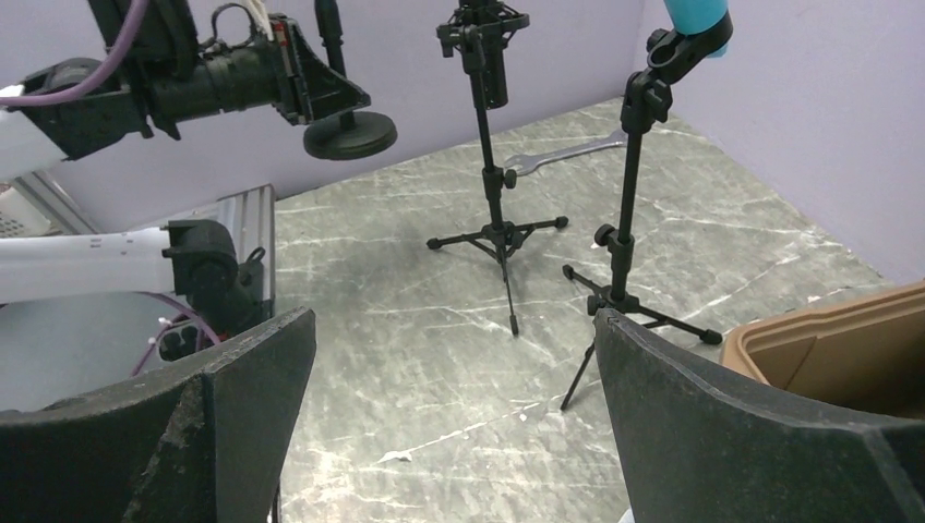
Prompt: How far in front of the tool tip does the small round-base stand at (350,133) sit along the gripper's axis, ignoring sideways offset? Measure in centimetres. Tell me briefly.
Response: 38 cm ahead.

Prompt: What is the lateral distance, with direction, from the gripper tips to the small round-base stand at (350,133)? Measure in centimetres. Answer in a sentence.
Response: It's 13 cm left.

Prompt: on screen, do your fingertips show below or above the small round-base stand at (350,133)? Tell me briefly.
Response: The fingertips appear below the small round-base stand at (350,133) in the image.

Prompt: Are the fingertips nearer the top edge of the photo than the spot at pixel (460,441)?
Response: Yes.

